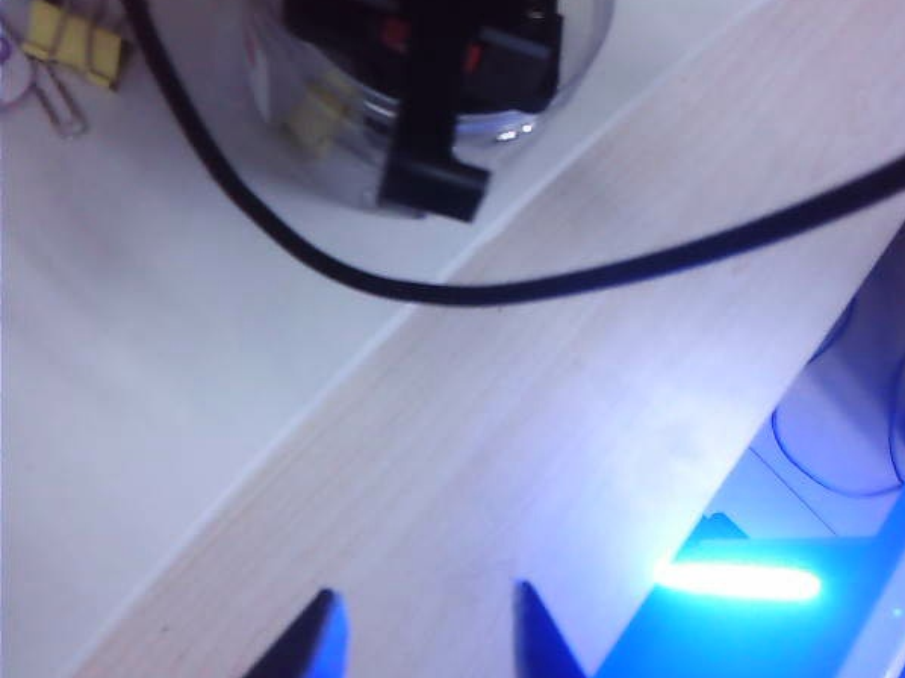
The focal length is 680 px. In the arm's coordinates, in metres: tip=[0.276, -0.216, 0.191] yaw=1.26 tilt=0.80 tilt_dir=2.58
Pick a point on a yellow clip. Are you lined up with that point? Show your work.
Yellow clip: pixel (62, 37)
Spot straight below the gripper: (350, 542)
Gap right in the picture ≈ -0.098 m
Gap up in the picture ≈ 0.143 m
Picture right, in the arm's axes = (cos(yaw), sin(yaw)) = (cos(1.26), sin(1.26)) = (0.306, 0.952)
Picture up, in the arm's axes = (-sin(yaw), cos(yaw)) = (-0.952, 0.306)
Move = gap right * picture right + gap up * picture up = -0.098 * (0.306, 0.952) + 0.143 * (-0.952, 0.306) = (-0.166, -0.050) m
Target = tip + move = (0.276, -0.216) + (-0.166, -0.050) = (0.110, -0.266) m
Length of the move = sqrt((-0.166)^2 + (-0.050)^2) = 0.173 m
Lined up (within 0.02 m)? 0.173 >= 0.02, so no
